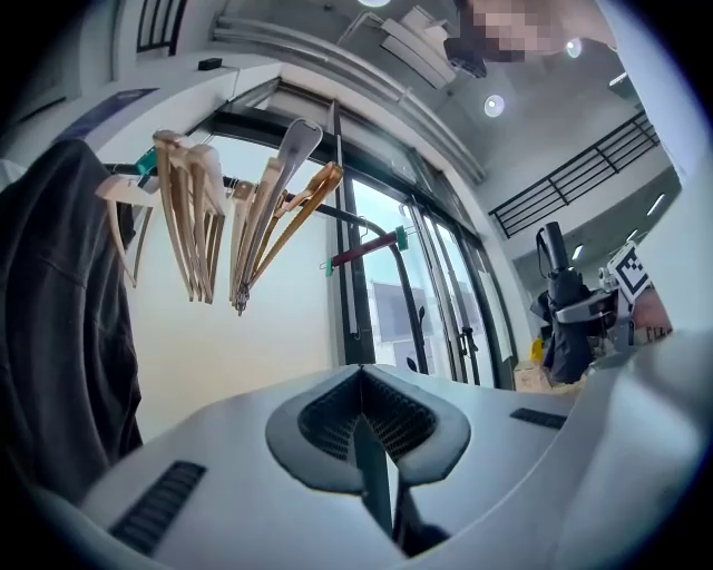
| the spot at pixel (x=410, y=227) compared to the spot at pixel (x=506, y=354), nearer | The spot at pixel (x=410, y=227). |
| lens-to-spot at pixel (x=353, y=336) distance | 0.6 metres. |
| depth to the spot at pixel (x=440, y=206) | 1.7 metres. |
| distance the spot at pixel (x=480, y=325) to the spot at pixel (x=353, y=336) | 1.4 metres. |
